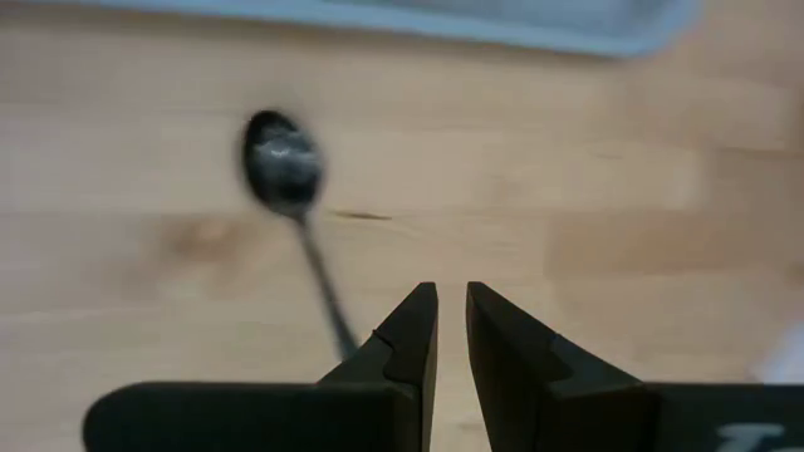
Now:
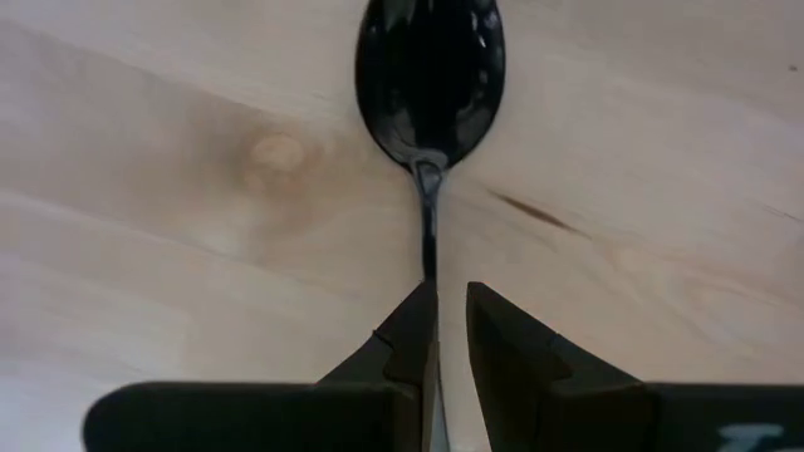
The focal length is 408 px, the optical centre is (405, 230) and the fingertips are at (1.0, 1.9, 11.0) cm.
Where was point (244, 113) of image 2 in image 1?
[175, 218]
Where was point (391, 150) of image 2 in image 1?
[279, 209]
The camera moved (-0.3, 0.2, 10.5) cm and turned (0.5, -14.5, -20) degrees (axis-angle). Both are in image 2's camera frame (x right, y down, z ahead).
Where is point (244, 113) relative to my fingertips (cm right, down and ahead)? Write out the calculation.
Match in image 1: (175, 218)
Lens distortion: small
Corrected for the turn = (175, 218) rotated by (-0.5, 14.5, 20) degrees = (310, 169)
Parallax in x = 310 - 244 = 66 px
Pixels from centre = 310 - 405 = -95 px
Depth = (focal length × move right - pixels from centre × move ahead) / parallax = (408 × (-0.3) - (-95) × 10.5) / 66 = (-122.4 - (-997.5)) / 66 = 875.1 / 66 = 13.3 cm
Right of the camera = (x - centre x) × depth / focal length = (244 - 405) × 13.3 / 408 = -5.2 cm
Down from the camera = (y - centre y) × depth / focal length = (113 - 230) × 13.3 / 408 = -3.8 cm
From the fingertips = (right, down, depth) - fingertips = (-5.2, -3.8, 13.3) - (1.0, 1.9, 11.0) = (-6.2, -5.7, 2.3) cm
Would the fingertips close on that exact spot? no
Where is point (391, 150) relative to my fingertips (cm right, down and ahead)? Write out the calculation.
Match in image 1: (279, 209)
Lens distortion: small
Corrected for the turn = (279, 209) rotated by (-0.5, 14.5, 20) degrees = (397, 191)
Parallax in y = 191 - 150 = 41 px
Pixels from centre = 191 - 230 = -39 px
Depth = (focal length × move down - pixels from centre × move ahead) / parallax = (408 × 0.2 - (-39) × 10.5) / 41 = (81.6 - (-409.5)) / 41 = 491.1 / 41 = 12.0 cm
Right of the camera = (x - centre x) × depth / focal length = (391 - 405) × 12.0 / 408 = -0.4 cm
Down from the camera = (y - centre y) × depth / focal length = (150 - 230) × 12.0 / 408 = -2.4 cm
From the fingertips = (right, down, depth) - fingertips = (-0.4, -2.4, 12.0) - (1.0, 1.9, 11.0) = (-1.4, -4.3, 1.0) cm
Would the fingertips close on that exact spot? no
